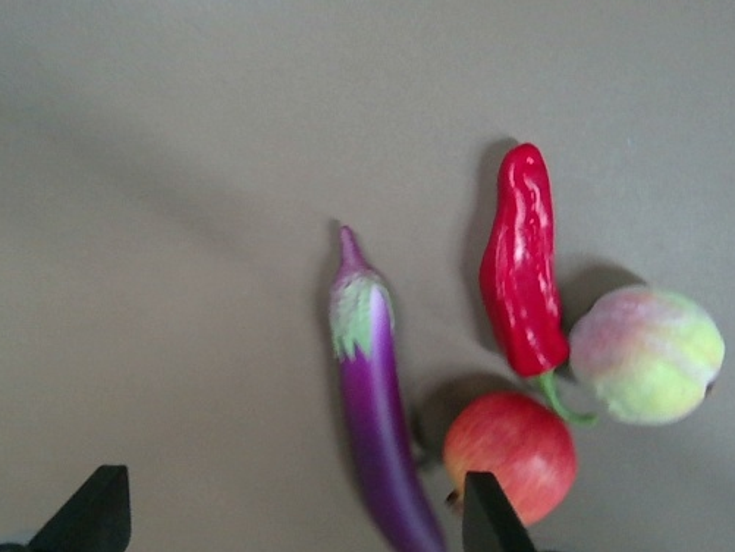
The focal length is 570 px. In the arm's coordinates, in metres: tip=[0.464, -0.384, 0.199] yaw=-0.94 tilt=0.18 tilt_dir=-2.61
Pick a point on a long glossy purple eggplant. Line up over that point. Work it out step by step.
Long glossy purple eggplant: pixel (360, 310)
Where the gripper would land: (322, 300)
Gap right in the picture: about 0.022 m
Gap up in the picture: about 0.003 m
Picture right, in the arm's axes = (cos(yaw), sin(yaw)) = (cos(-0.94), sin(-0.94)) = (0.590, -0.808)
Picture up, in the arm's axes = (-sin(yaw), cos(yaw)) = (0.808, 0.590)
Move = gap right * picture right + gap up * picture up = 0.022 * (0.590, -0.808) + 0.003 * (0.808, 0.590) = (0.015, -0.016) m
New position = tip + move = (0.464, -0.384) + (0.015, -0.016) = (0.479, -0.400) m
Distance to move = sqrt(0.015^2 + (-0.016)^2) = 0.022 m
Lined up before moving (within 0.02 m)? 0.022 >= 0.02, so no
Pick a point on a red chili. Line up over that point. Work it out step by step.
Red chili: pixel (515, 273)
Where the gripper would land: (322, 300)
Gap right in the picture: about 0.112 m
Gap up in the picture: about 0.024 m
Picture right, in the arm's axes = (cos(yaw), sin(yaw)) = (cos(-0.94), sin(-0.94)) = (0.590, -0.808)
Picture up, in the arm's axes = (-sin(yaw), cos(yaw)) = (0.808, 0.590)
Move = gap right * picture right + gap up * picture up = 0.112 * (0.590, -0.808) + 0.024 * (0.808, 0.590) = (0.085, -0.076) m
New position = tip + move = (0.464, -0.384) + (0.085, -0.076) = (0.549, -0.460) m
Distance to move = sqrt(0.085^2 + (-0.076)^2) = 0.114 m
Lined up before moving (within 0.02 m)? 0.114 >= 0.02, so no
